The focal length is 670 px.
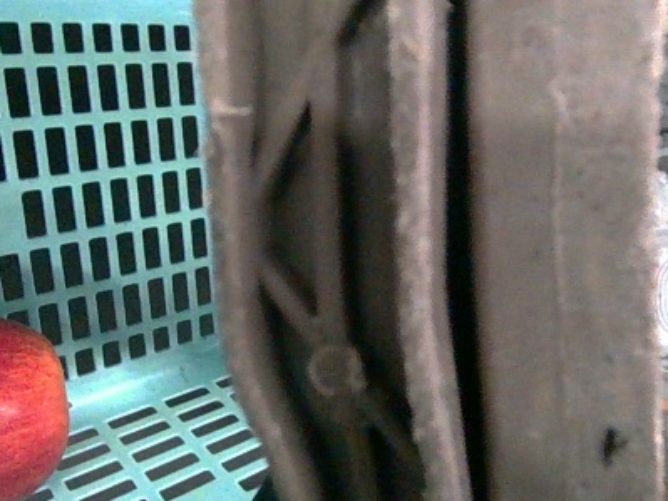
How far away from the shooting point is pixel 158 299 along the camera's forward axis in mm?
336

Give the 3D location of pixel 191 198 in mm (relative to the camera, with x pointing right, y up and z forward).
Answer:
(-71, 26, 336)

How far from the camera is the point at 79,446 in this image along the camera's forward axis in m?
0.300

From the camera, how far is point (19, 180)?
0.282 m

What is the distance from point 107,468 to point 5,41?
7.15 inches

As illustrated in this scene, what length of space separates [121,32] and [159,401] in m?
0.176

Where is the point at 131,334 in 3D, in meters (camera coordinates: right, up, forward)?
(-0.099, -0.041, 0.331)

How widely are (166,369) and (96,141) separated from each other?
0.120 m

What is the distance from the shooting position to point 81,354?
315 mm

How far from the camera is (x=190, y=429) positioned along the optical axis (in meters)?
0.315

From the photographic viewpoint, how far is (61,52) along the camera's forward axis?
282 millimetres

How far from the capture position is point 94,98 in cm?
29.5

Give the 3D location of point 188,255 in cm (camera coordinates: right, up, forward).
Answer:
(-7.4, -0.2, 34.2)

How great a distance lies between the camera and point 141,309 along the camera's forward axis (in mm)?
331

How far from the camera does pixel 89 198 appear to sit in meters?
0.303

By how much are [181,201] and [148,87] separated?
0.188 ft

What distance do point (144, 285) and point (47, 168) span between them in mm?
73

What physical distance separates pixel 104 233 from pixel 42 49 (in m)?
0.084
